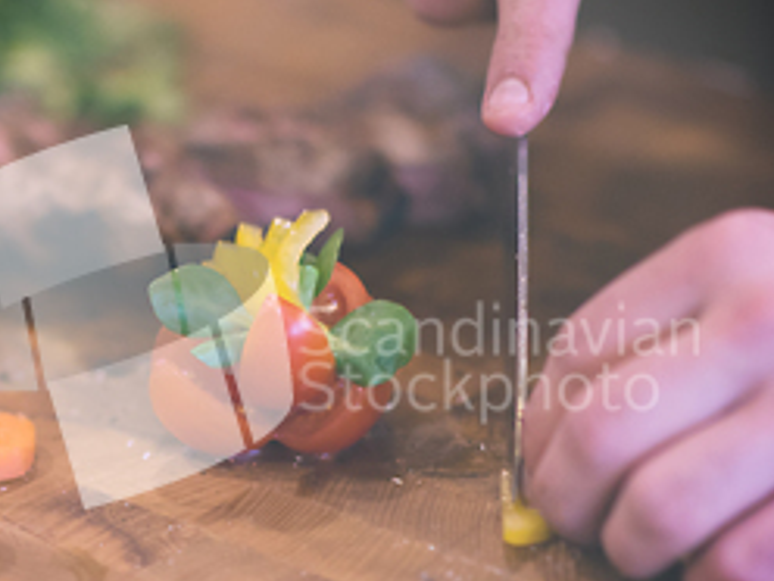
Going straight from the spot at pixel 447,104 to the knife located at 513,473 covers 16.3 centimetres.
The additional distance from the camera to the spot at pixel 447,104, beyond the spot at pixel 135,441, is 12.0 centimetres.
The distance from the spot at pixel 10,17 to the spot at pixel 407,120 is 17.9 centimetres.
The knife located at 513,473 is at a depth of 38.5 centimetres.
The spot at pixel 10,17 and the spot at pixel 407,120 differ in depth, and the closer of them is the spot at pixel 407,120.
